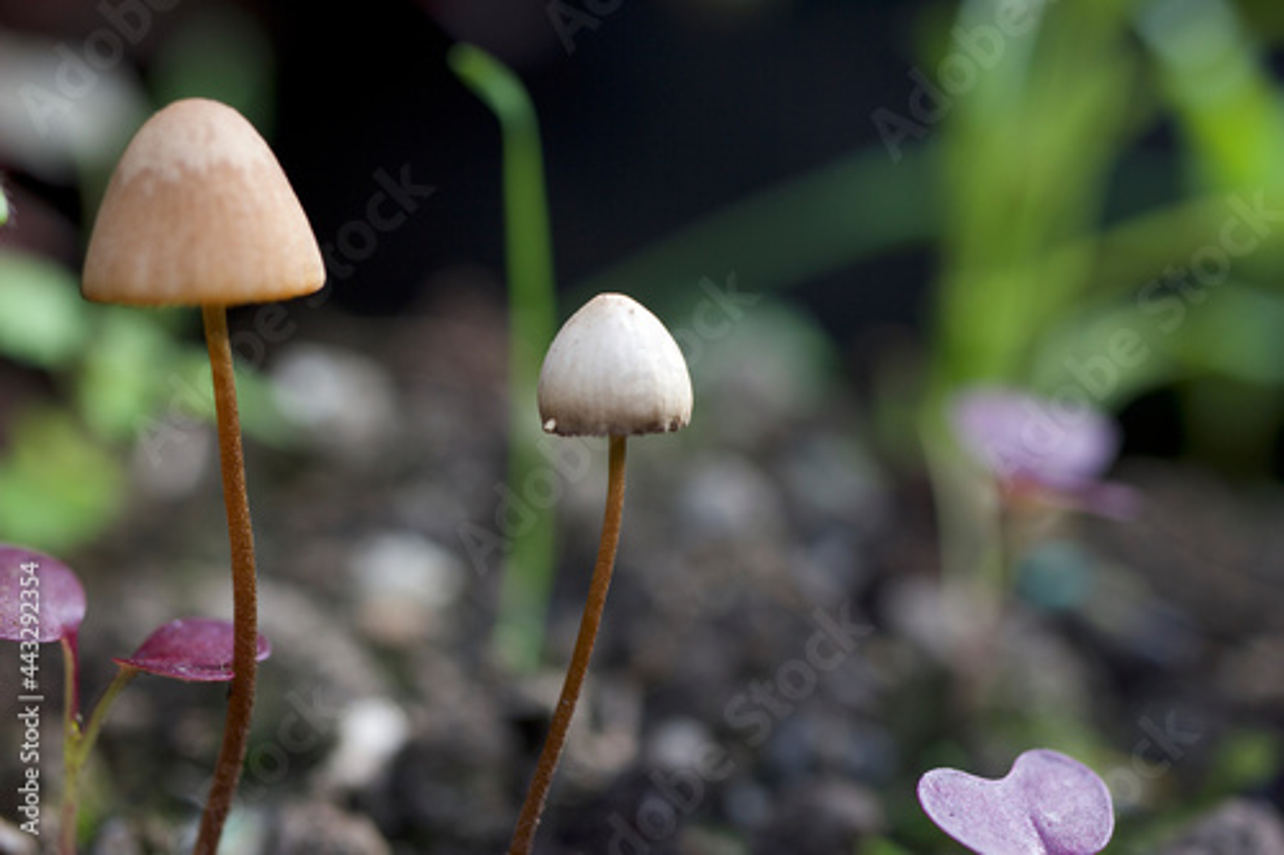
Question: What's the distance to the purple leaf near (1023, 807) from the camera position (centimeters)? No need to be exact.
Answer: 14 cm

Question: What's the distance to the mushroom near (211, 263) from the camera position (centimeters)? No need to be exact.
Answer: 12 cm

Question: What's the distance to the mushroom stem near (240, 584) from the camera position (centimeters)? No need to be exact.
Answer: 13 cm

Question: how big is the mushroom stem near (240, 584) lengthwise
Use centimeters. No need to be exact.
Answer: 4 cm

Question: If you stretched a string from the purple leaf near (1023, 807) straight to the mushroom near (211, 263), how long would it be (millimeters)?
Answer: 71 mm

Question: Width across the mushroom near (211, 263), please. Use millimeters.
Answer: 16 mm

